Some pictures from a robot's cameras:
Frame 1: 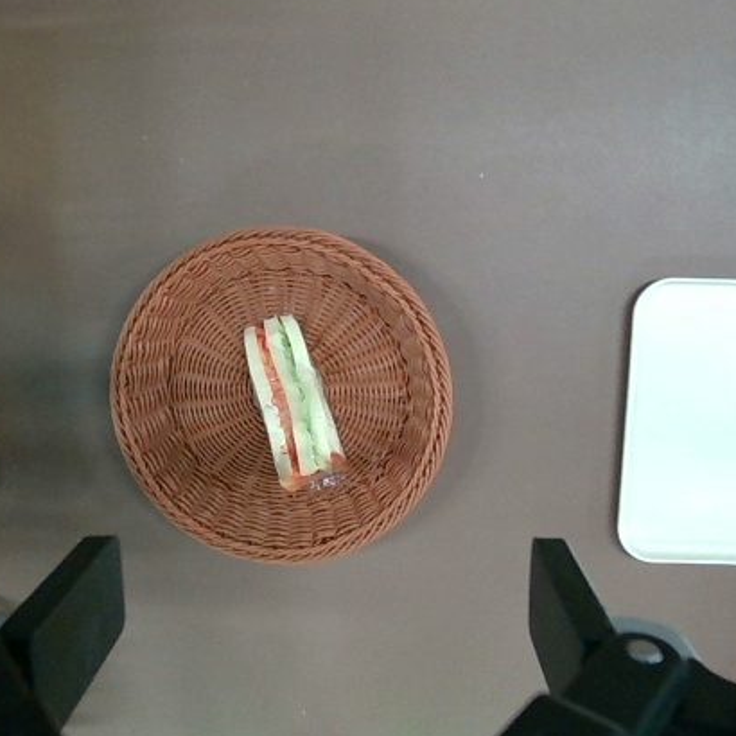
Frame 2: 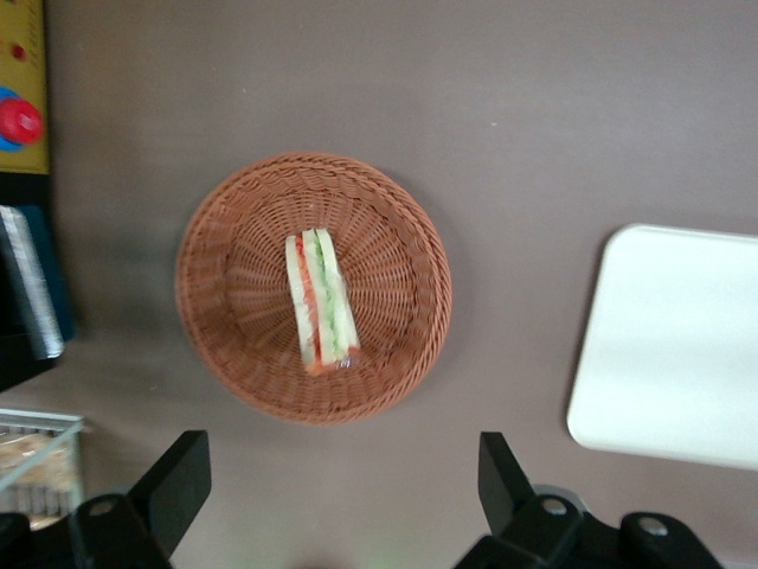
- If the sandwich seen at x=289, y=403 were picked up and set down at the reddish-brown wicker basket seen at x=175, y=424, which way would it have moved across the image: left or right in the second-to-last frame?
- Left.
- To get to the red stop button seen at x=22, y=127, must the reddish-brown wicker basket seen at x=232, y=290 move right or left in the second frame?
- Left.
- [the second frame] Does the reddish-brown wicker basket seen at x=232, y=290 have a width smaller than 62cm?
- Yes.
